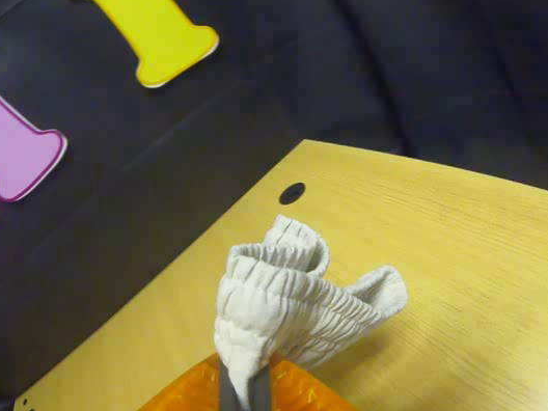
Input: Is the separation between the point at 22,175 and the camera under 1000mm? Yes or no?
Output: Yes.
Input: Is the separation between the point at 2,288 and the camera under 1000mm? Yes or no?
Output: Yes.
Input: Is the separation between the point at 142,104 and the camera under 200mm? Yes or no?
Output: No.
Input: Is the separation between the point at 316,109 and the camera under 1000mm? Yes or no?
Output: Yes.
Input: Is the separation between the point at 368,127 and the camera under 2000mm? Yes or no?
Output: Yes.
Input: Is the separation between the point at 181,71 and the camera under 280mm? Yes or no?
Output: No.
